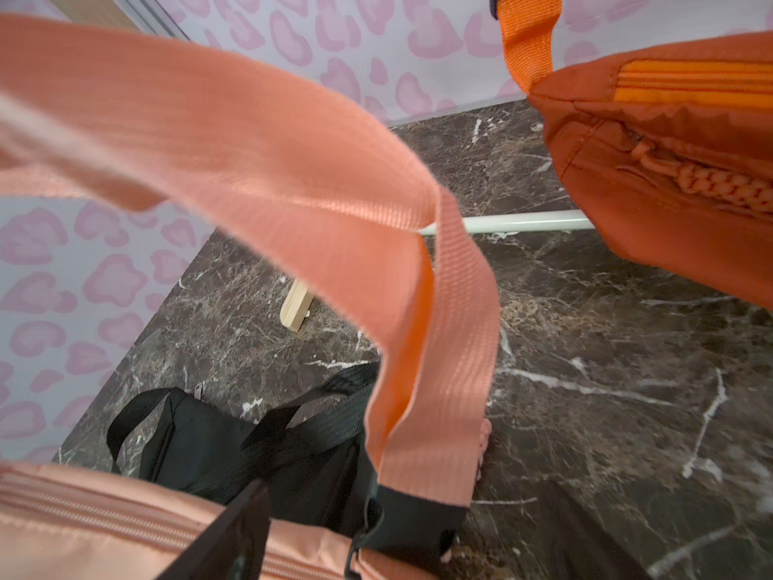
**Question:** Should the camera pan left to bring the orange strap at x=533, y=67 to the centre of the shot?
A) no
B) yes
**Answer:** A

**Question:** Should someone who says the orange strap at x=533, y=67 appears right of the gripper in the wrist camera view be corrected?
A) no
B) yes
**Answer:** A

